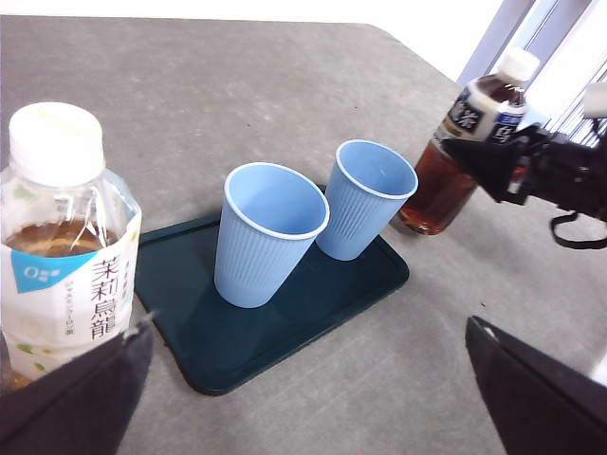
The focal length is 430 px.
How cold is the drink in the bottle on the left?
I can't tell the drink's temperature from a photo.
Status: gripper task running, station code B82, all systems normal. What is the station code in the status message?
B82
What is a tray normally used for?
Holding or carrying items
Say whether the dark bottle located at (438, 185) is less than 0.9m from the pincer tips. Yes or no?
Yes.
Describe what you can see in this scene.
Two light blue cups stand on a dark tray on a grey-brown table. A bottle with a white cap and a pale label is on the left, and another bottle of dark brown liquid is at a black gripper on the right. Blurry dark finger-like shapes show at the bottom corners.
